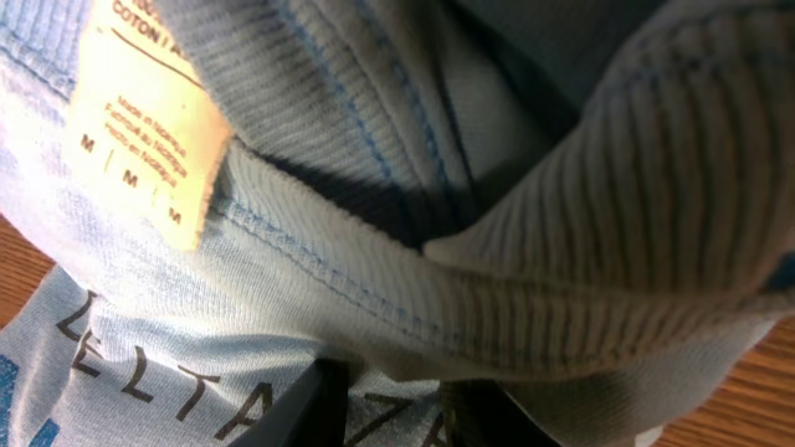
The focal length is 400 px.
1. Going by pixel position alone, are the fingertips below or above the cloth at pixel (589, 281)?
below
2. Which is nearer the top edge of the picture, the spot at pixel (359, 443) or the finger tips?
the finger tips
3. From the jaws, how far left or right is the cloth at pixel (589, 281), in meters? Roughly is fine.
0.03 m to the right
